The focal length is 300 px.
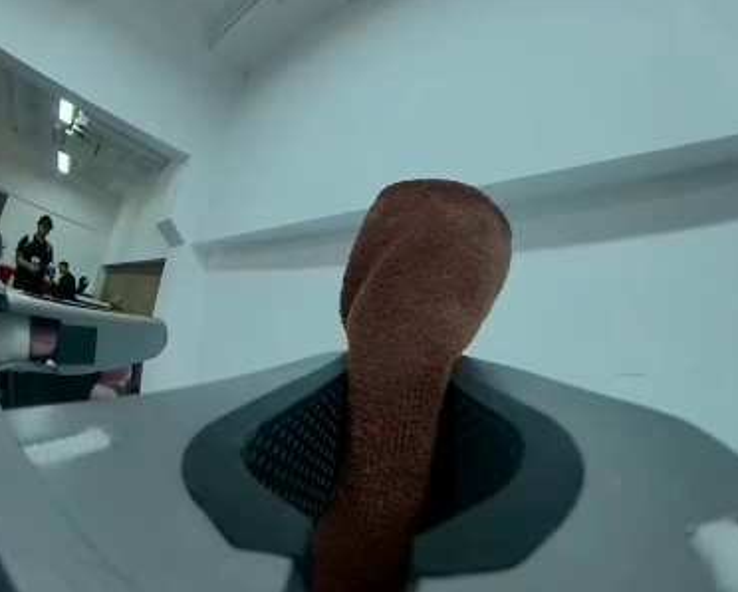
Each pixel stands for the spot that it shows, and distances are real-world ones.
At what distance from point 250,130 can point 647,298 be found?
204.7cm

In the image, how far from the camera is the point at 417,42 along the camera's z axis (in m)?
0.896

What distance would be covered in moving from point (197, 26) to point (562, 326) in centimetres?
300.2

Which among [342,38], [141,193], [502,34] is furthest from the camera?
[141,193]

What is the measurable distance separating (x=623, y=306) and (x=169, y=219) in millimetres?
2289

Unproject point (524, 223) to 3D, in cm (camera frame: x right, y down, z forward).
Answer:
(43.7, -18.6, 75.5)

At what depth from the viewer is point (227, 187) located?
1.623m

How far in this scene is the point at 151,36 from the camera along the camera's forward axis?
139.1 centimetres

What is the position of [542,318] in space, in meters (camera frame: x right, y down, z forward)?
(0.437, 0.077, 0.710)

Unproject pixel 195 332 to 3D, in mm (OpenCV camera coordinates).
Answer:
(-1095, 274, 1849)

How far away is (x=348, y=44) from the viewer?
118.7 centimetres

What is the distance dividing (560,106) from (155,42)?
2596mm

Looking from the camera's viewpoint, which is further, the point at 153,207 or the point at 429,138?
the point at 153,207

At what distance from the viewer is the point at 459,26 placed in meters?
0.785

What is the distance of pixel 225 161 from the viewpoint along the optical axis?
175.0 cm

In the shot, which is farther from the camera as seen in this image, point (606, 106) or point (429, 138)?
point (429, 138)

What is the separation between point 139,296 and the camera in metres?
2.807

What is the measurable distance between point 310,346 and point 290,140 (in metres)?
0.949

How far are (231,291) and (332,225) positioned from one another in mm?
851

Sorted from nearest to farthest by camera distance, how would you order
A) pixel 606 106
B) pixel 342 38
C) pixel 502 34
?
pixel 606 106, pixel 502 34, pixel 342 38

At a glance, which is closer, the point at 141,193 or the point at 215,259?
the point at 215,259

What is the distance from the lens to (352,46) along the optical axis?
116.4 centimetres

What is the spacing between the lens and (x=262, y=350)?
54.29 inches
